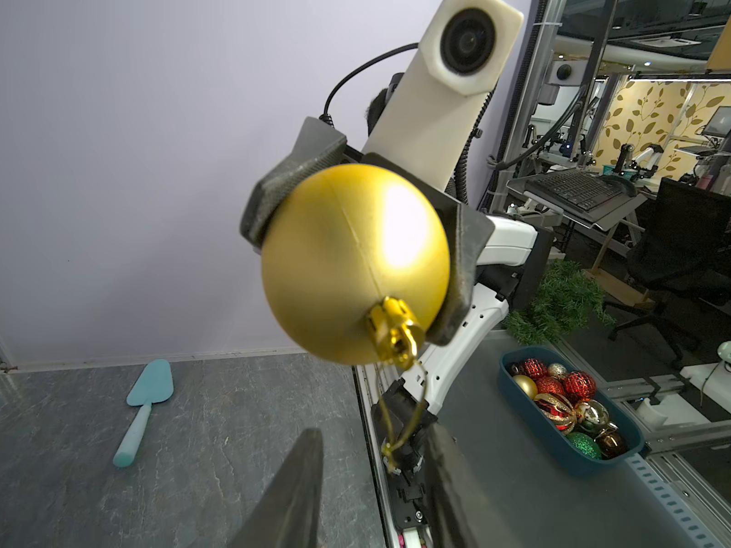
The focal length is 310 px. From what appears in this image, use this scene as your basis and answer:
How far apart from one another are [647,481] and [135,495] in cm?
82.8

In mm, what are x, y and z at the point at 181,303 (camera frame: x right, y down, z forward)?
(-379, 57, 636)

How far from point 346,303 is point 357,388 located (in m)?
0.60

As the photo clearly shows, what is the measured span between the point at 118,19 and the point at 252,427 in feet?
2.05

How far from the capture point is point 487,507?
6.4 cm

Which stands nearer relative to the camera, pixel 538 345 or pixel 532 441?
pixel 532 441

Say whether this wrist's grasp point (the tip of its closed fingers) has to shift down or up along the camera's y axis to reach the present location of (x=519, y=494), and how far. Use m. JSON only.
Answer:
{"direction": "down", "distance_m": 0.285}

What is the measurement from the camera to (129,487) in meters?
0.46

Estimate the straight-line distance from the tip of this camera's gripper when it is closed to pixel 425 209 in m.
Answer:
0.07

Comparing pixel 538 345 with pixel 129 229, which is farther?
pixel 538 345

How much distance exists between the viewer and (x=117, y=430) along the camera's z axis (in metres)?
0.52

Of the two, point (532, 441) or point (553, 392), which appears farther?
point (553, 392)

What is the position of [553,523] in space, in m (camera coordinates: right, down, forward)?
(0.285, 0.355, 0.470)

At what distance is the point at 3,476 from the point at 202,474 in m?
0.27

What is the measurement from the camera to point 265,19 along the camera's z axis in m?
0.47

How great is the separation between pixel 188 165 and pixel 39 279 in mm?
352

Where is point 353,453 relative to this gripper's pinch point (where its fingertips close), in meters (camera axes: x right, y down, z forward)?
(-0.020, 0.237, 0.434)

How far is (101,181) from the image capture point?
521 millimetres

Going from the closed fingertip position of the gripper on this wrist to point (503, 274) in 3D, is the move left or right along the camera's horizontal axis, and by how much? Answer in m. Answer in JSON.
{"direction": "right", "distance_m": 0.196}

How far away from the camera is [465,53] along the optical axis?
0.11 m

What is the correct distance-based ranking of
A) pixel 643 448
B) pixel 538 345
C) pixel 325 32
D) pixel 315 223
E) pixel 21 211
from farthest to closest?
pixel 538 345 → pixel 643 448 → pixel 21 211 → pixel 325 32 → pixel 315 223

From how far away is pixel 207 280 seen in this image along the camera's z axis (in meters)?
0.62

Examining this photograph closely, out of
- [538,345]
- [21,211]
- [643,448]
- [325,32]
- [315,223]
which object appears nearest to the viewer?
[315,223]

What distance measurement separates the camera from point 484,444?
56.7 centimetres

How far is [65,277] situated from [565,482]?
96.0 centimetres

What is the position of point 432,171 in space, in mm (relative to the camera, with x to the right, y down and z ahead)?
(33, -47, 150)

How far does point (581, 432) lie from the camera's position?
577mm
